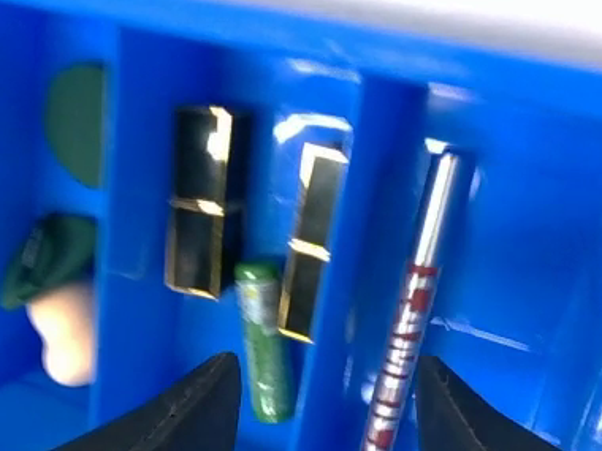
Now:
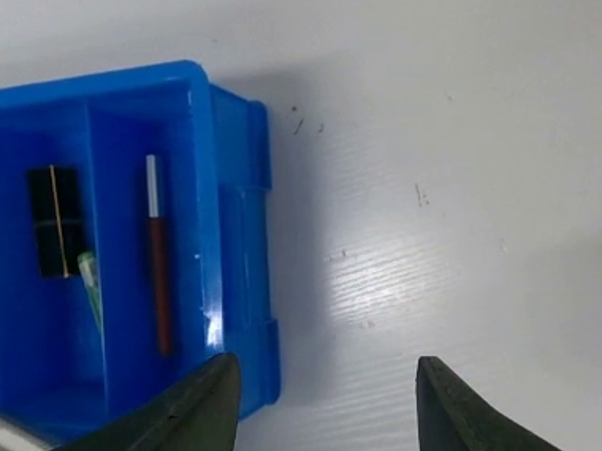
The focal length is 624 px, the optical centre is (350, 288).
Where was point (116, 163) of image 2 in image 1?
[369, 161]
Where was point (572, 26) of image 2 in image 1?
out of view
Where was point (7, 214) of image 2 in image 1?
[137, 182]
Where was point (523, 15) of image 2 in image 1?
out of view
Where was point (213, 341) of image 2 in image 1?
out of view
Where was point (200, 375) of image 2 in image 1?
on the gripper
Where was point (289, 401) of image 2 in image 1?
out of view
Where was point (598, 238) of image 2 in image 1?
out of view
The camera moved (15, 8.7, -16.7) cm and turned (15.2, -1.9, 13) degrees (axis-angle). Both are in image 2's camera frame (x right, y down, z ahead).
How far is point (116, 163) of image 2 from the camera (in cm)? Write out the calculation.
Match in image 1: (369, 161)
Lens distortion: small
With the camera's turn undone = (369, 161) rotated by (-15.2, 1.9, -13) degrees = (379, 324)
Disparity in x = 379 - 116 = 263 px
Pixels from centre = 379 - 350 = 29 px
Depth = (focal length × move right - pixels from centre × move ahead) / disparity = (624 × 15 - 29 × (-16.7)) / 263 = (9360 - (-484.3)) / 263 = 9844.3 / 263 = 37.4 cm
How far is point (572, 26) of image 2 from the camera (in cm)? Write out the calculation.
Match in image 1: out of view, so can't triangulate
Estimated depth ≈ 32.5 cm
